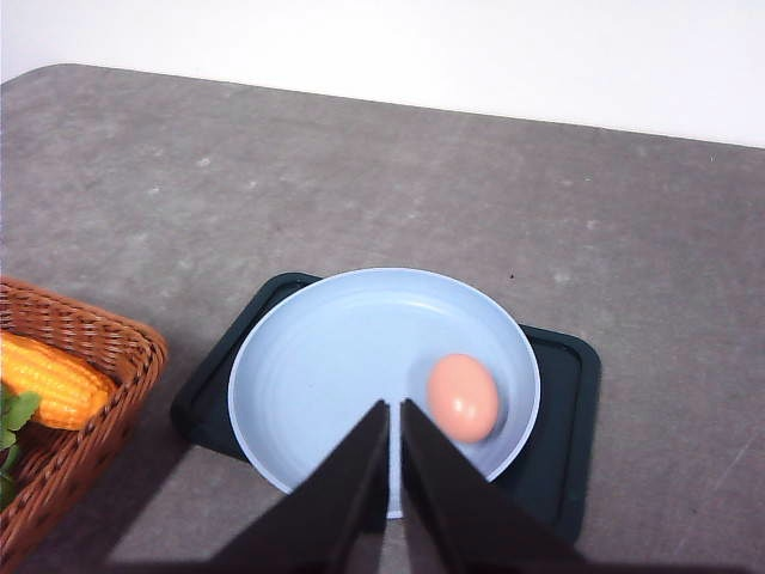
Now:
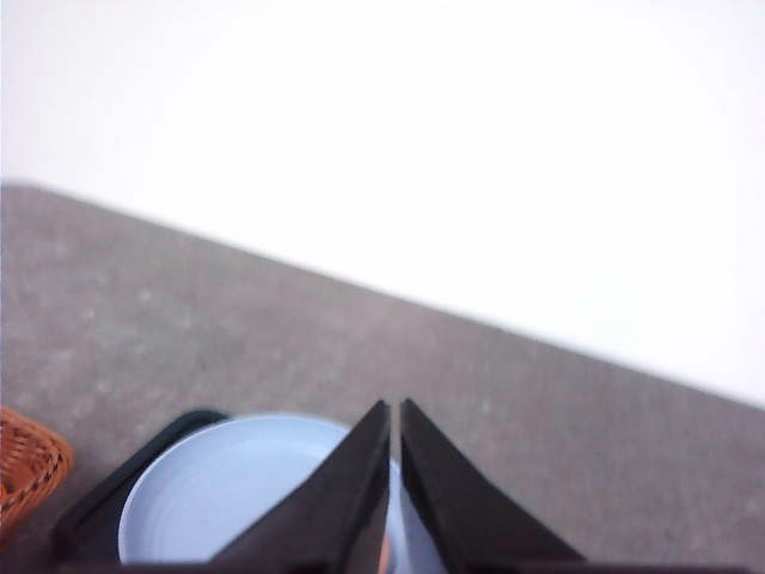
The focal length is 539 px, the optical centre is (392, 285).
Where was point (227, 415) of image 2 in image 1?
[314, 274]
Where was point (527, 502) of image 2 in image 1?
[650, 323]
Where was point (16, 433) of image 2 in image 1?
[106, 330]
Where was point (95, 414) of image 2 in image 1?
[184, 292]
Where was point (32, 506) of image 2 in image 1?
[138, 399]
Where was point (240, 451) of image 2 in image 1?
[332, 311]
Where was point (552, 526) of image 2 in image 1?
[682, 345]
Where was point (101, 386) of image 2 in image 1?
[183, 264]
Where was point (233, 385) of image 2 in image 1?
[312, 243]
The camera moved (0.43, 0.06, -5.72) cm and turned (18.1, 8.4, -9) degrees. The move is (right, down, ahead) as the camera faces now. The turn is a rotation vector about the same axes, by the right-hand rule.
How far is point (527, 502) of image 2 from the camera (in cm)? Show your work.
In image 1: (650, 323)
Lens distortion: small
Corrected for the turn = (650, 323) rotated by (-18.1, -8.4, 9) degrees = (553, 533)
Parallax in y = 533 - 502 = 31 px
Pixels from centre = 533 - 285 = 248 px
Depth = (focal length · move down - pixels from centre · move ahead) / parallax = (539 · 0.06 - 248 · (-5.72)) / 31 = (32.34 - (-1418.56)) / 31 = 1450.9 / 31 = 46.8 cm
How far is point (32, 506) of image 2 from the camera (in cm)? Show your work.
In image 1: (138, 399)
Lens distortion: small
Corrected for the turn = (138, 399) rotated by (-18.1, -8.4, 9) degrees = (-41, 557)
Parallax in x = -41 - 32 = -73 px
Pixels from centre = -41 - 392 = -433 px
Depth = (focal length · move right - pixels from centre · move ahead) / parallax = (539 · 0.43 - (-433) · (-5.72)) / (-73) = (231.77 - 2476.76) / (-73) = -2244.99 / (-73) = 30.8 cm
